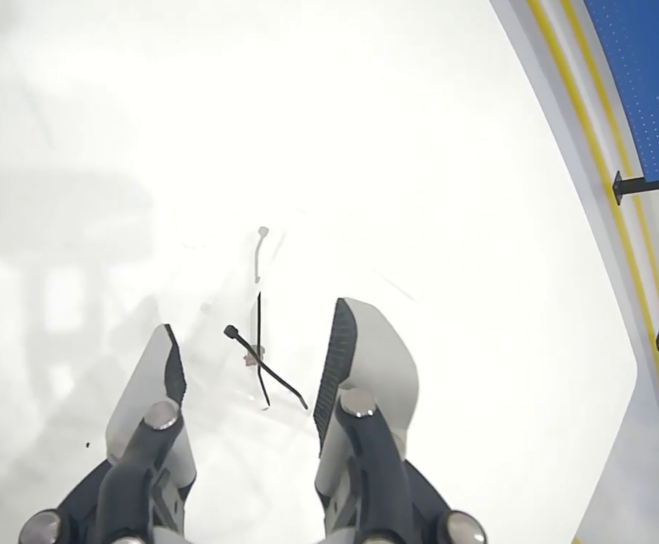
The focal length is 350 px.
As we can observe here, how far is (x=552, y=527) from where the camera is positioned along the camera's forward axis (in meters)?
0.439

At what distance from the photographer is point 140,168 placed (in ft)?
0.527

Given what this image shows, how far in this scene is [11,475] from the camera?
0.127 m

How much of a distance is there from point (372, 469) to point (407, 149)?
241mm

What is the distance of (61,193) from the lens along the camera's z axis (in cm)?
14.0

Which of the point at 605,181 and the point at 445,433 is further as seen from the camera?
the point at 605,181

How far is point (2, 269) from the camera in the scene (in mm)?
127

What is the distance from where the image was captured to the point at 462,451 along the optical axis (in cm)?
32.2

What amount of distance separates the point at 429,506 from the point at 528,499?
1.418ft

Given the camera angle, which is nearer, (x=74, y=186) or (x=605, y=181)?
(x=74, y=186)

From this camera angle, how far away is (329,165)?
22.8cm

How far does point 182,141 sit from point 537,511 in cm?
51.6

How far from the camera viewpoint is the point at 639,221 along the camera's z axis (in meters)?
2.273

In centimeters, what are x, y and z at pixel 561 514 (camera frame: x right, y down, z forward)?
(29.1, 30.1, 45.2)

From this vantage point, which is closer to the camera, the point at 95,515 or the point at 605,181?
the point at 95,515

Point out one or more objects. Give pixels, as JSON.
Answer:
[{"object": "white tie", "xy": [258, 248]}]

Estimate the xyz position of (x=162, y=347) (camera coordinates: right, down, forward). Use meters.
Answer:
(-0.052, 0.023, 0.103)

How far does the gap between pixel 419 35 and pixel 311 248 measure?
178 mm
